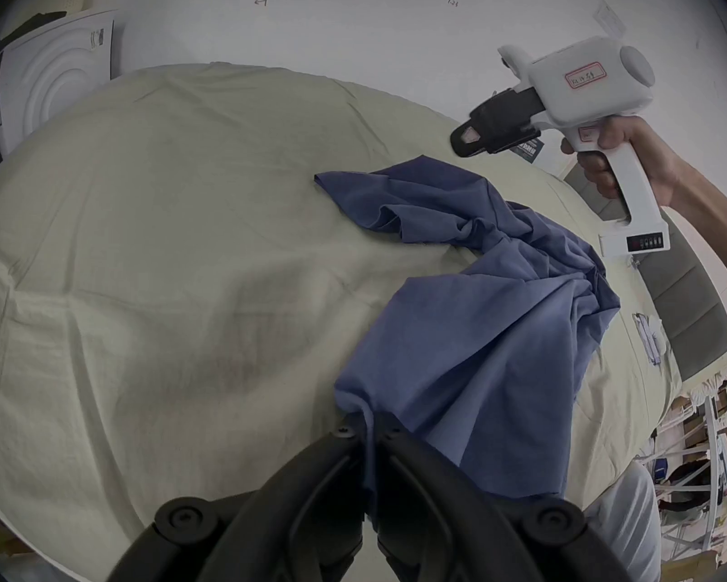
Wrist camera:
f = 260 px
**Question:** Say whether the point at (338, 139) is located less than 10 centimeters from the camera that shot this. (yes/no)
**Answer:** No

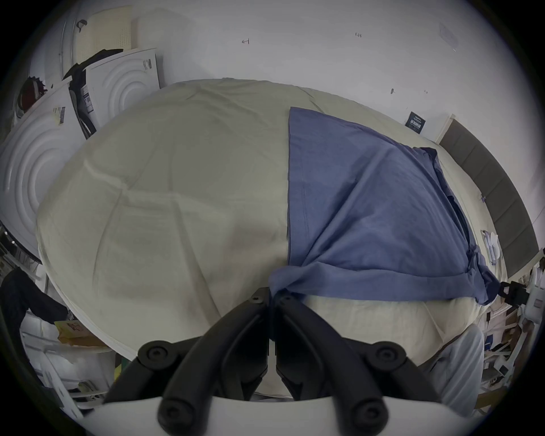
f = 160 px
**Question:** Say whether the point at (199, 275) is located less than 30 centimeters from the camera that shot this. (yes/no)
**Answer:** Yes

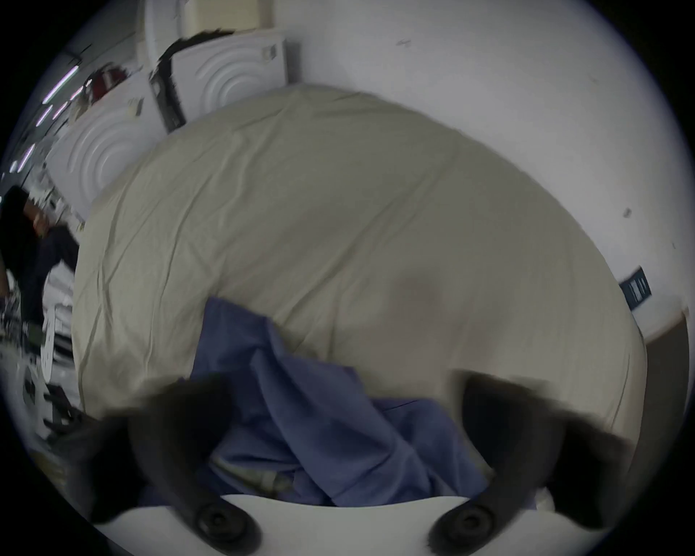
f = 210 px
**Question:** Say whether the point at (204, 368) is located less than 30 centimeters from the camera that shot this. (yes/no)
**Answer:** Yes

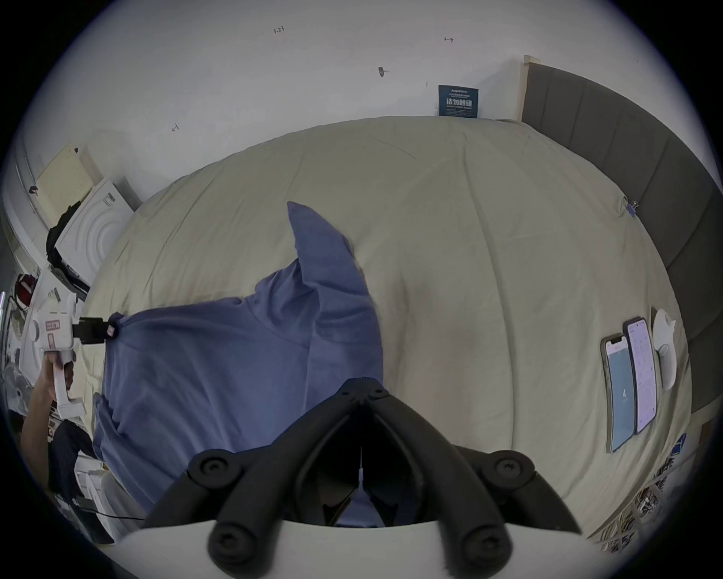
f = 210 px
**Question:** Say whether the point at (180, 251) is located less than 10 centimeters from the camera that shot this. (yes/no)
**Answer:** No

